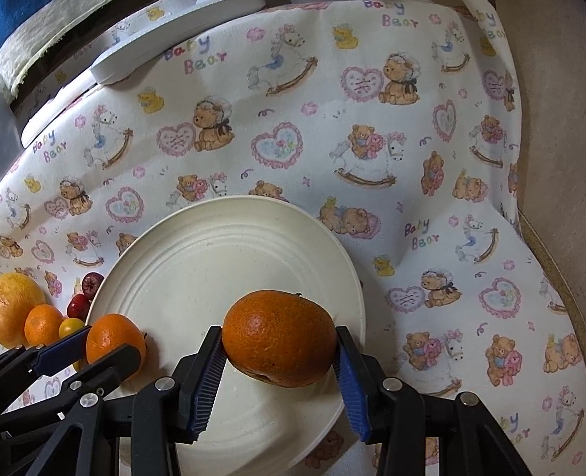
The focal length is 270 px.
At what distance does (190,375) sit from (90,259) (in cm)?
21.5

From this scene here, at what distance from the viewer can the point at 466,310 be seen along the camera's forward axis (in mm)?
143

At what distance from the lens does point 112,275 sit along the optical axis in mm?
179

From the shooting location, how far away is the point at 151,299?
0.590ft

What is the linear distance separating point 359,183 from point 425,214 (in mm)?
59

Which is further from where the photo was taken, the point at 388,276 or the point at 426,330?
the point at 388,276

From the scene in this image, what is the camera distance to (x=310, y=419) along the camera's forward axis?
10.4 centimetres

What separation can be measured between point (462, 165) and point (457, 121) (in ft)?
0.133

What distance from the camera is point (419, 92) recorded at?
5.91 inches

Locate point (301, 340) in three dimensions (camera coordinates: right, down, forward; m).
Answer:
(0.003, 0.036, 0.091)

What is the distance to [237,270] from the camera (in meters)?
0.177

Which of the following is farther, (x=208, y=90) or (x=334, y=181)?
(x=334, y=181)

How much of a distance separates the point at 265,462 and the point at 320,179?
0.588ft

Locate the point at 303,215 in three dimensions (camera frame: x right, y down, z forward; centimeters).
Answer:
(0.7, -1.4, 17.0)

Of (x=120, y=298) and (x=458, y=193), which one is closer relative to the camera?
(x=120, y=298)

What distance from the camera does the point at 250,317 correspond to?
9.5cm

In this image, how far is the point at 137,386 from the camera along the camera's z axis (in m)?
0.138
